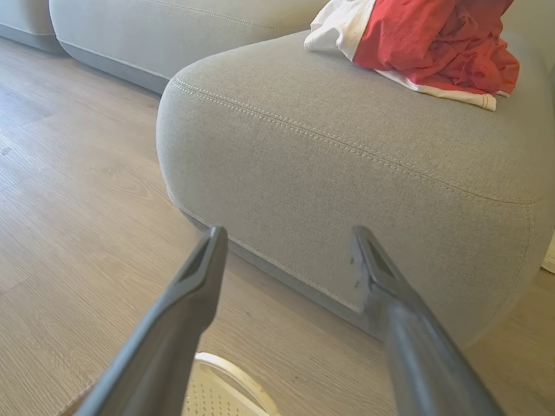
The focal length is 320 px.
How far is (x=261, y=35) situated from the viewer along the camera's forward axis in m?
0.802

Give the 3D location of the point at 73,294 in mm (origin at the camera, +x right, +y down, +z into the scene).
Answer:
(-361, 153, 581)

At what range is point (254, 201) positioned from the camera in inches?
17.81

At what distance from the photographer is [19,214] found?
71.9cm

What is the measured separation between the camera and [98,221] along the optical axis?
71.8 cm

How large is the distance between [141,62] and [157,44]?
0.403ft

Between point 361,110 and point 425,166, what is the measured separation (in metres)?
0.105

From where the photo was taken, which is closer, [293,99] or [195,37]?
[293,99]

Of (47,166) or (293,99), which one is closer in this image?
(293,99)

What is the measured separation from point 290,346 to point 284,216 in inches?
9.27

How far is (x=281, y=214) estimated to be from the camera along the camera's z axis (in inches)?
17.03

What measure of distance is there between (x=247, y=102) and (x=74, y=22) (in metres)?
1.197

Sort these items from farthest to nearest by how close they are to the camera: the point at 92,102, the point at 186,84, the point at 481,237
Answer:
the point at 92,102 → the point at 186,84 → the point at 481,237

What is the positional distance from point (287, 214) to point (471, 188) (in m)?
0.218

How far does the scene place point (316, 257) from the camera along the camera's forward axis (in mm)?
432

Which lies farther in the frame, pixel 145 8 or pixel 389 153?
pixel 145 8

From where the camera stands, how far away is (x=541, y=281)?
25.86 inches

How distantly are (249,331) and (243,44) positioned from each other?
709mm

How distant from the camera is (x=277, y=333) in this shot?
0.542 metres

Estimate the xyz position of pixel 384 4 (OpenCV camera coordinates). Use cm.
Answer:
(13.5, -25.9, 38.3)

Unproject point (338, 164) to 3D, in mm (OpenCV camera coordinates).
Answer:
(69, -50, 356)

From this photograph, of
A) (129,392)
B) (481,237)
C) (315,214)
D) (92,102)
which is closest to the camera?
(129,392)

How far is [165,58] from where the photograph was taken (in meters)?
1.016
